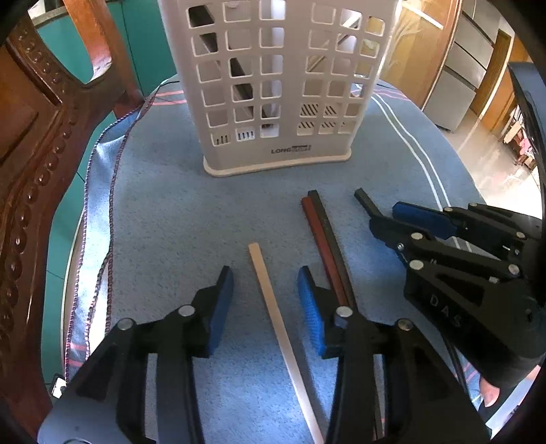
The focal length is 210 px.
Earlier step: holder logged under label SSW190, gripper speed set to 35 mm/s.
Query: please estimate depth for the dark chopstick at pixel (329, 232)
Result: That's 13.4 cm.
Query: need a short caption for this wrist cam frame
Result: Two grippers over sticks on a cloth-covered table
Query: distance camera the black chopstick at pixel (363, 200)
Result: Approximately 14.7 cm.
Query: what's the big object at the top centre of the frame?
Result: It's a white plastic holder or basket with rows of rectangular slots.
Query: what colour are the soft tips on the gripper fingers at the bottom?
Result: Dark blue
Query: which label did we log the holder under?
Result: The holder was logged under label SSW190.
